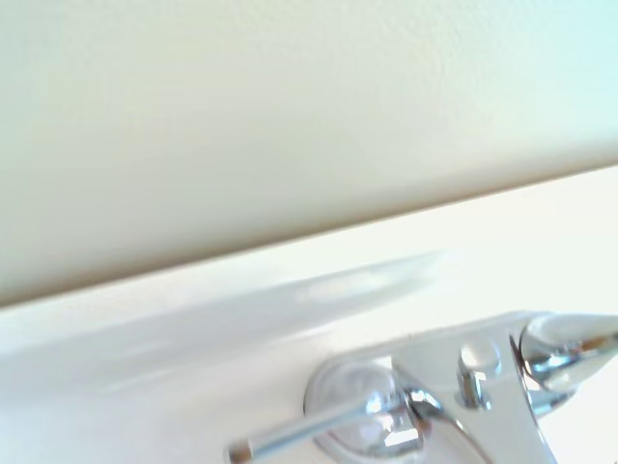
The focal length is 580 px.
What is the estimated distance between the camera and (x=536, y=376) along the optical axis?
276mm

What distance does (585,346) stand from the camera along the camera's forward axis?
0.267m
